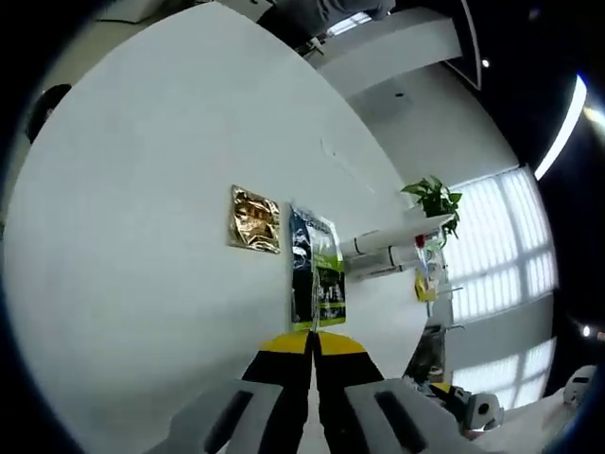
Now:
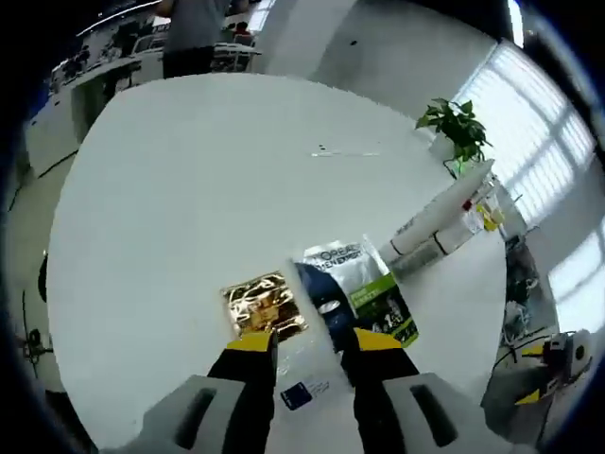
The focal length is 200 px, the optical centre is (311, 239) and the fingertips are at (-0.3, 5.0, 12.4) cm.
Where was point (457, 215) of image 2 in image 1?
[411, 242]
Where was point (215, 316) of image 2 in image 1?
[220, 200]
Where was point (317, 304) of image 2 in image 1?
[292, 244]
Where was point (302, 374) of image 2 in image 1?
[261, 288]
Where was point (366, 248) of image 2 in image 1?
[333, 233]
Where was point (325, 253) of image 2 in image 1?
[308, 216]
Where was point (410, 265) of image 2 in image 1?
[360, 263]
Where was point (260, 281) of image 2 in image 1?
[263, 200]
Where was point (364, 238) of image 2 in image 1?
[332, 226]
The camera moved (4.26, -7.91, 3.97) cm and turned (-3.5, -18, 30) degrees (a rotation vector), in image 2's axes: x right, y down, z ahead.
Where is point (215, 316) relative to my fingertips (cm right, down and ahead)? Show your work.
Match in image 1: (220, 200)
Lens distortion: too large to triangulate
Depth by eye ~ 14.8 cm
Right of the camera ~ -8.3 cm
Down from the camera ~ 6.6 cm
Offset = (right, down, depth) - fingertips = (-8.3, 6.6, 14.8) - (-0.3, 5.0, 12.4) = (-8.0, 1.6, 2.4) cm
Between the fingers? no
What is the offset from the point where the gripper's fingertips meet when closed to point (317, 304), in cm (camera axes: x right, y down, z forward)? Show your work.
Match in image 1: (292, 244)
Lens distortion: small
Corrected for the turn = (292, 244) rotated by (3.5, 18, -30) degrees = (355, 225)
Disparity in y = 225 - 304 = -79 px
Pixels from centre = 225 - 239 = -14 px
Depth = (focal length * move down - pixels from centre * move ahead) / disparity = (200 * (-7.91) - (-14) * 3.97) / (-79) = (-1582 - (-55.58)) / (-79) = -1526.42 / (-79) = 19.3 cm
Right of the camera ~ 0.6 cm
Down from the camera ~ 6.4 cm
Offset = (right, down, depth) - fingertips = (0.6, 6.4, 19.3) - (-0.3, 5.0, 12.4) = (0.9, 1.4, 6.9) cm
Between the fingers? no
